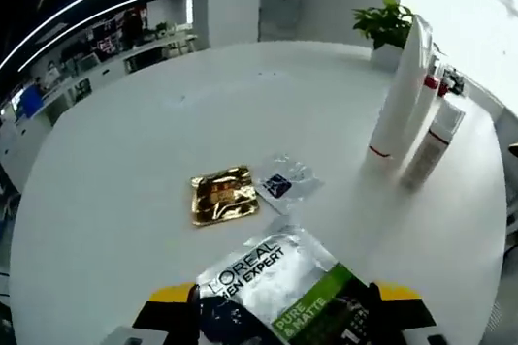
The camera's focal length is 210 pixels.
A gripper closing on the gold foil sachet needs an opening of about 0.064 m.
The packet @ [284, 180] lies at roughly 0.216 m from the camera.
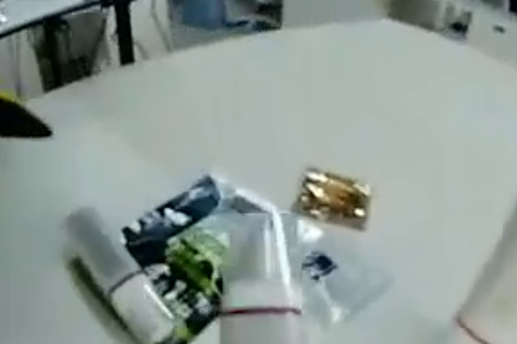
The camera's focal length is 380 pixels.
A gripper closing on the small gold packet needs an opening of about 0.065 m.
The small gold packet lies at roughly 0.333 m from the camera.
